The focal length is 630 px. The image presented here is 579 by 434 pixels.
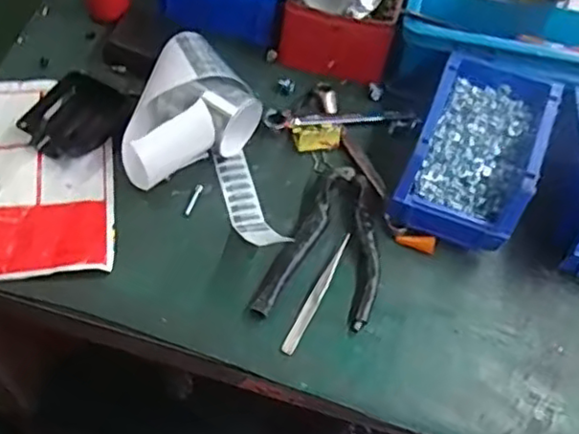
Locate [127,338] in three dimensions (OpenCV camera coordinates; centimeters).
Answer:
(-13.9, 10.4, 52.5)

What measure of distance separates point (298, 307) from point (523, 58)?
31.9 cm

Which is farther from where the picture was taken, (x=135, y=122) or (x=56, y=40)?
(x=56, y=40)

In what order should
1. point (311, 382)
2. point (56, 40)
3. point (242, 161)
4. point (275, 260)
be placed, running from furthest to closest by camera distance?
point (56, 40) → point (242, 161) → point (275, 260) → point (311, 382)

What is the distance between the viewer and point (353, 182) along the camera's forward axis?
0.629 meters

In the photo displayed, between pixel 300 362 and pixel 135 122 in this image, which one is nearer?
pixel 300 362

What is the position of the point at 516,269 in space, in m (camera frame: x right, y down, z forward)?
(0.199, 0.050, 0.614)

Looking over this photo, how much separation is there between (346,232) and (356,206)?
0.098 ft

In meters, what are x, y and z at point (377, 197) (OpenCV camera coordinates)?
(0.079, -0.016, 0.627)

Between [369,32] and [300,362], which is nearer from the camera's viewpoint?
[300,362]

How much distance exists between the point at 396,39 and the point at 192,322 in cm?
35.9

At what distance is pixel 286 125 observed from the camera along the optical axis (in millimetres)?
668

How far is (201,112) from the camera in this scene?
0.593 meters

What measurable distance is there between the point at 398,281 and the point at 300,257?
0.088 meters

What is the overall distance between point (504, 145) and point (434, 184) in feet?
0.256

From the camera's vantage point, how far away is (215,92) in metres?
0.621

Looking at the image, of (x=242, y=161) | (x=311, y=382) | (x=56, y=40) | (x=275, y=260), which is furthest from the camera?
(x=56, y=40)

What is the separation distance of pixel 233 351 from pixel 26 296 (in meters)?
0.193

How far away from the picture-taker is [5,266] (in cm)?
53.2

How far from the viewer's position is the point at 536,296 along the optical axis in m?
0.599

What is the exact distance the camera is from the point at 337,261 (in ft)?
1.912

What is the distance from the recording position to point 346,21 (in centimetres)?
69.6

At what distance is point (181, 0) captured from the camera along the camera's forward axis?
0.746 m
